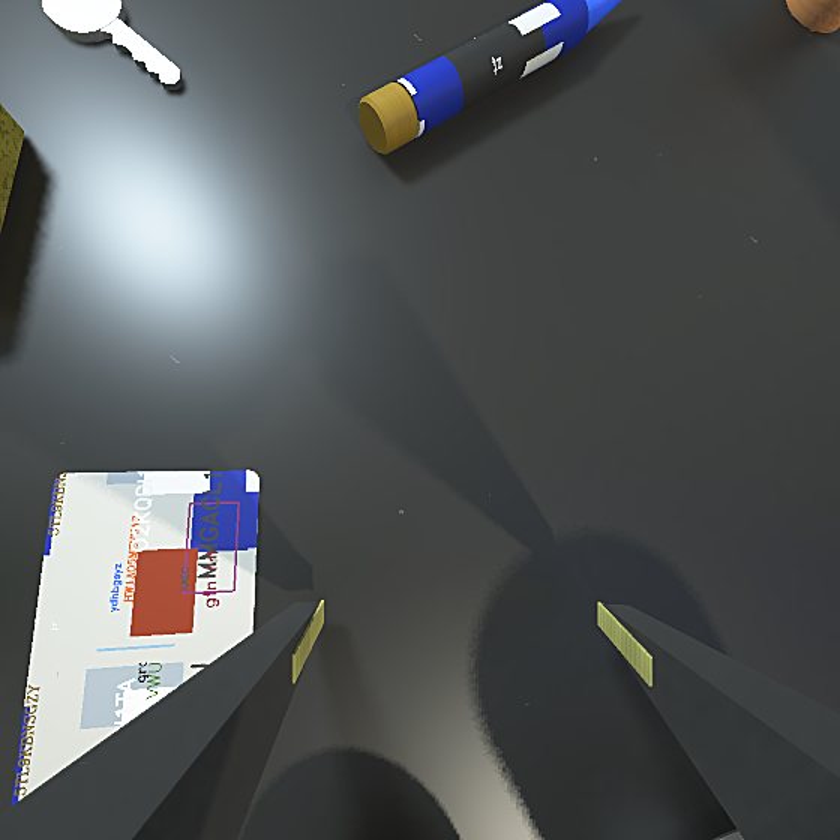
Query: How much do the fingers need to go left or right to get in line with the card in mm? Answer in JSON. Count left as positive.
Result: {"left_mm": 87}
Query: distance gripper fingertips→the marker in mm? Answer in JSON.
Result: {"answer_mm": 172}
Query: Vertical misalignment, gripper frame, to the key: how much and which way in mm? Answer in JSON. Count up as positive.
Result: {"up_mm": 182}
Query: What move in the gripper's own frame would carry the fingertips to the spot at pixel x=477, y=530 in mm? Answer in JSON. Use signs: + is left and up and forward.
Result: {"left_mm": -7, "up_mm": 17, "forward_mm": 20}
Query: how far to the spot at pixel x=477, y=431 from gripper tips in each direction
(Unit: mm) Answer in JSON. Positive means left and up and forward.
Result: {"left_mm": -8, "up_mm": 47, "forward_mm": 26}
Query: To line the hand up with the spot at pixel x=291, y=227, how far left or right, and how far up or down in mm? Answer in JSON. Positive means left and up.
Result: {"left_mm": 53, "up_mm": 114}
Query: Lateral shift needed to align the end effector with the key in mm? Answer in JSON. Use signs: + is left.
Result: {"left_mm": 114}
